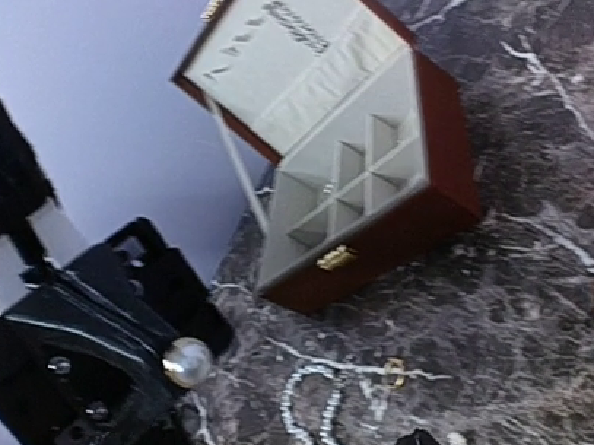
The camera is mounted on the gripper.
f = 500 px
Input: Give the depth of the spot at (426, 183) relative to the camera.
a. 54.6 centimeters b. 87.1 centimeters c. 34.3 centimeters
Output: c
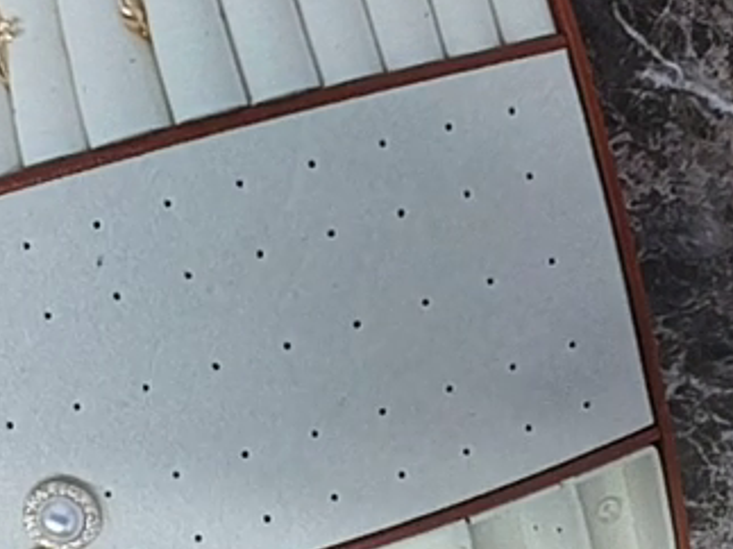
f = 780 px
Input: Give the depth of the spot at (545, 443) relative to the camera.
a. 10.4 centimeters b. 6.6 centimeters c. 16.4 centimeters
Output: c
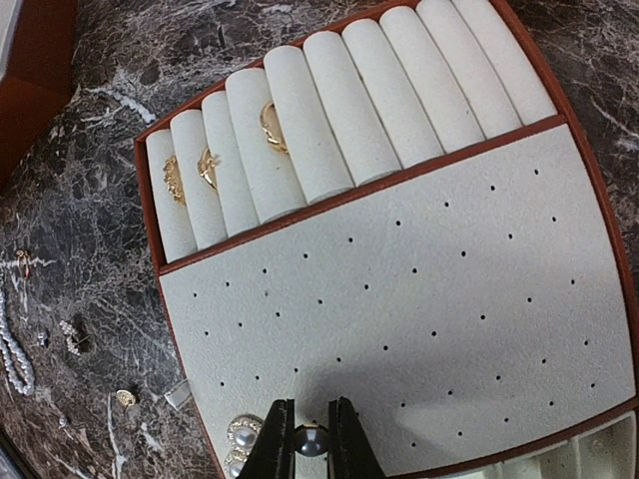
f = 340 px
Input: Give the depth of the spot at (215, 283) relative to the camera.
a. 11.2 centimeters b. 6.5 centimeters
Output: a
